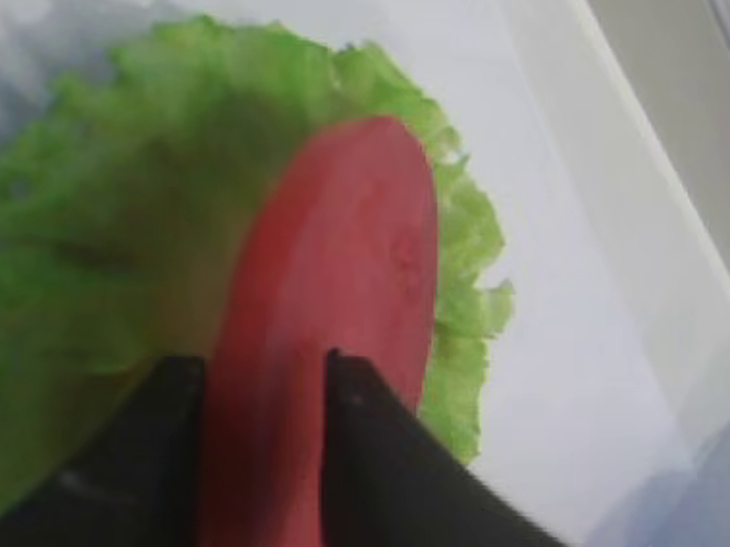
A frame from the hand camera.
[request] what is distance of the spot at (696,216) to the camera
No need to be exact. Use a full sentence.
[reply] The z-distance from the camera to the spot at (696,216) is 27 centimetres.
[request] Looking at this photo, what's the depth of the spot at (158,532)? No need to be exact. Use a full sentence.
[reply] Measured from the camera, the spot at (158,532) is 8 centimetres away.
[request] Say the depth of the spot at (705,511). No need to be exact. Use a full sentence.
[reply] The distance from the camera to the spot at (705,511) is 30 centimetres.
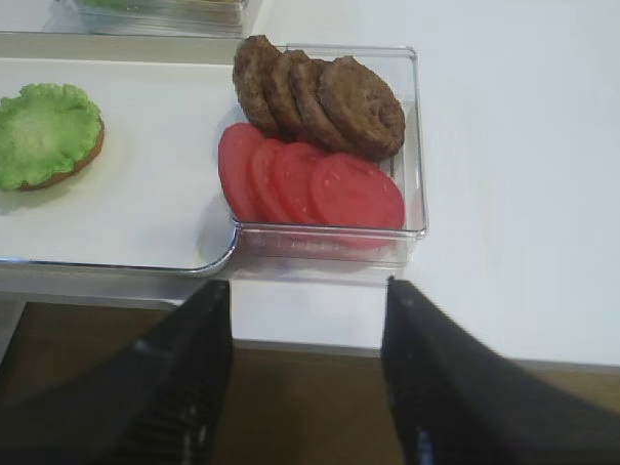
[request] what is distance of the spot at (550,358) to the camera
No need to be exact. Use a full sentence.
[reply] The z-distance from the camera to the spot at (550,358) is 33 centimetres.
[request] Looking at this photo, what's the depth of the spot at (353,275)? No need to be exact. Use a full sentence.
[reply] Measured from the camera, the spot at (353,275) is 37 centimetres away.
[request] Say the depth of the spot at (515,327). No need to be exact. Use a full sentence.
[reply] The distance from the camera to the spot at (515,327) is 34 centimetres.
